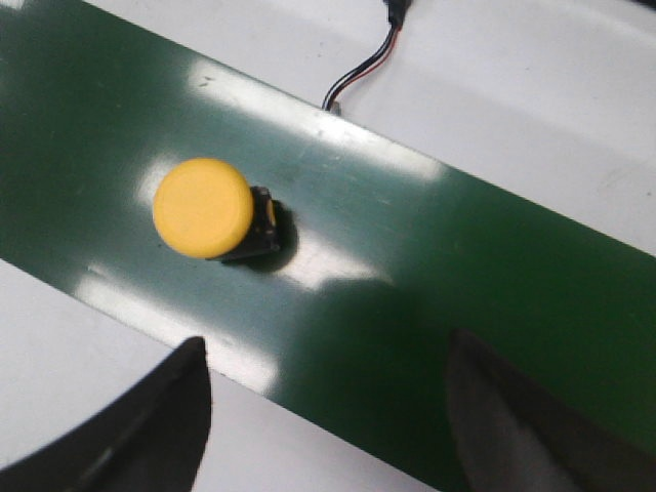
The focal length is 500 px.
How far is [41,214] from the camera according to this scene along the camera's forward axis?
9.97 inches

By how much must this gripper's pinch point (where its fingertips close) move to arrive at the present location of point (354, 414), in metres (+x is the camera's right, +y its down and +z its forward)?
(0.010, 0.054, 0.125)

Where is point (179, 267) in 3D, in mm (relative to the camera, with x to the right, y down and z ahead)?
(-77, 16, 255)

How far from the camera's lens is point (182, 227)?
0.18 meters

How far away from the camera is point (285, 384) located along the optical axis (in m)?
0.25

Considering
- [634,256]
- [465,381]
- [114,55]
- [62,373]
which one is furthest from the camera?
[62,373]

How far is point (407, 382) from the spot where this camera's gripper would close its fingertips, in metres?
0.14

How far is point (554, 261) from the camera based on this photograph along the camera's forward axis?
0.24 metres

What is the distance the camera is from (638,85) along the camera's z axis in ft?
1.07

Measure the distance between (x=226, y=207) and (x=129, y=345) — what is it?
18.3 centimetres

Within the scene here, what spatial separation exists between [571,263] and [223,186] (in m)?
0.17

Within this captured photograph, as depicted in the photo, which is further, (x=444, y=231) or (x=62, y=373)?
(x=62, y=373)

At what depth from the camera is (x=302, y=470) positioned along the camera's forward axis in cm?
31.1

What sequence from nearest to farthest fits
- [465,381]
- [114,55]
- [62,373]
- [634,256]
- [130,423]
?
[130,423] < [465,381] < [634,256] < [114,55] < [62,373]

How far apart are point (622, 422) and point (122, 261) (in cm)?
25.2

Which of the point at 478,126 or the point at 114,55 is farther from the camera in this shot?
the point at 478,126

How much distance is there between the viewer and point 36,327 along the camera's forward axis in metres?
0.32

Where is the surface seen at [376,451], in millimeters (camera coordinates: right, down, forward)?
(21, 103, 240)

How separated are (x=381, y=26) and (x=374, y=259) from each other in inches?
6.93

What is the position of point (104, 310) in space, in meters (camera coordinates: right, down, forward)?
(-0.114, 0.037, 0.253)

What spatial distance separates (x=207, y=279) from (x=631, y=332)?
8.12 inches

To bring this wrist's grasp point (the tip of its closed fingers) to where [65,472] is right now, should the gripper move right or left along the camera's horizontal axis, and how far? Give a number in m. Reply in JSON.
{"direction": "left", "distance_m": 0.035}

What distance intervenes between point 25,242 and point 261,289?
0.12m

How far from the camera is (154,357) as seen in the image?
322mm

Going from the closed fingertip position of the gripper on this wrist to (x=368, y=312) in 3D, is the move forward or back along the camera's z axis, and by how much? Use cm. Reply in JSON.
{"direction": "forward", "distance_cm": 13.1}

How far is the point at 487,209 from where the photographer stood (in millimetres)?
249
